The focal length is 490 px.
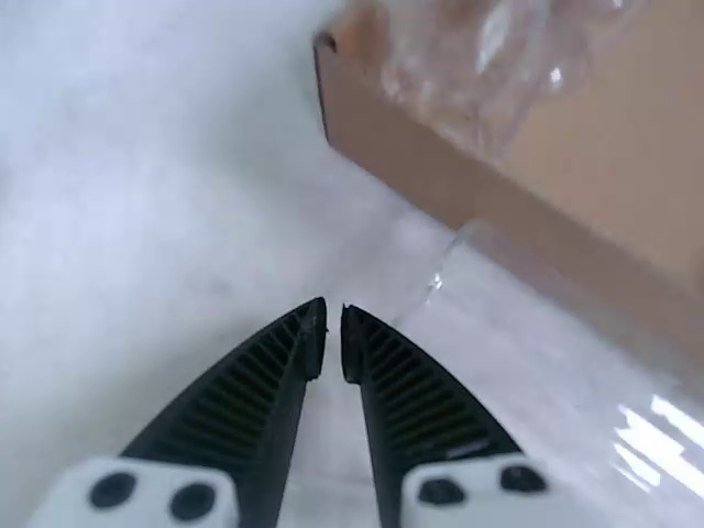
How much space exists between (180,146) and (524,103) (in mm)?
131

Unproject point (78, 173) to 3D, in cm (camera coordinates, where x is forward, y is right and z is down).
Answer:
(17.9, -10.2, -3.3)

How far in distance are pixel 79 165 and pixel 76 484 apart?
14.1 centimetres

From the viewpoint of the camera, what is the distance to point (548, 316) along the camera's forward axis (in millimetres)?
167

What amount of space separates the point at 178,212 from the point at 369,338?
0.091 metres

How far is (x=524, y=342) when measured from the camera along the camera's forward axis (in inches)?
6.45

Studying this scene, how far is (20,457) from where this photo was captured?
0.148m

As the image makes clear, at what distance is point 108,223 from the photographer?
0.173 metres

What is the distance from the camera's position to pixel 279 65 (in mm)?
198

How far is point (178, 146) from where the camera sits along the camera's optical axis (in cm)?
18.4

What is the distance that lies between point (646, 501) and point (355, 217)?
0.127m

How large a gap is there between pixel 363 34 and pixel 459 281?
84 millimetres

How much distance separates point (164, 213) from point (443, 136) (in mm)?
101

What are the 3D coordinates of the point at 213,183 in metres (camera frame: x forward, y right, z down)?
(0.180, -0.053, -0.029)

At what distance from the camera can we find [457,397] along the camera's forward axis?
100 mm

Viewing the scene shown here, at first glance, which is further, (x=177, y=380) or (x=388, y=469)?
(x=177, y=380)

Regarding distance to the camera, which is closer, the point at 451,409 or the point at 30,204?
the point at 451,409

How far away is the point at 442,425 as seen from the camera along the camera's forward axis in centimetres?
9.3

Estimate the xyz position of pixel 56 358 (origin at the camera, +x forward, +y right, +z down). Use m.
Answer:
(0.158, -0.096, 0.030)

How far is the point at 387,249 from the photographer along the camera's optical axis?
6.79 inches

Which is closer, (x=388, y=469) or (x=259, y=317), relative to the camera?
(x=388, y=469)
